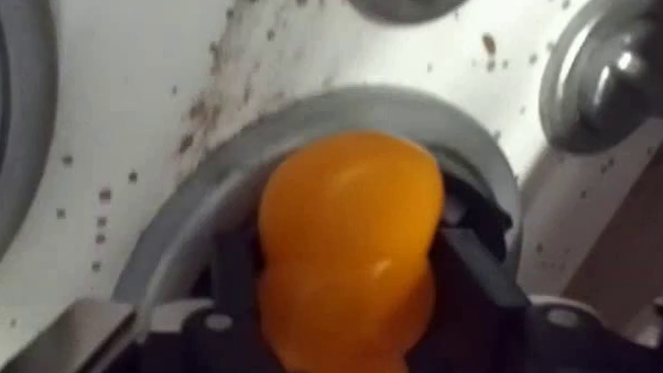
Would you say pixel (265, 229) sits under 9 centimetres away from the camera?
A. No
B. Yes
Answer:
A. No
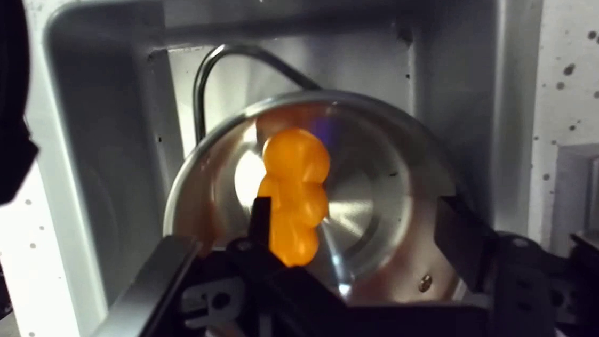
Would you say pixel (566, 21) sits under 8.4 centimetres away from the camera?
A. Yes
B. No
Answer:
B. No
